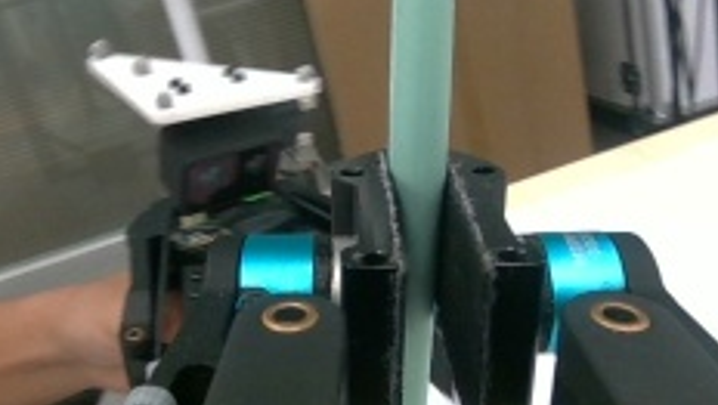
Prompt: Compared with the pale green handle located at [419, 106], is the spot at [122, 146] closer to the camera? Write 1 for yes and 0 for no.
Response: 0

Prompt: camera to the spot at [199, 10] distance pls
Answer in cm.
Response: 229.2cm

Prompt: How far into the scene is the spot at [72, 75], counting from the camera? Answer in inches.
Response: 92.0in

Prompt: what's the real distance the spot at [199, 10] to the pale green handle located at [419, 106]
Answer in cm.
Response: 236.1cm

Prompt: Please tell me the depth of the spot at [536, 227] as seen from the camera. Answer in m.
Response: 0.557m

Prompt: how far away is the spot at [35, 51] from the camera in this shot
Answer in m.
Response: 2.280m

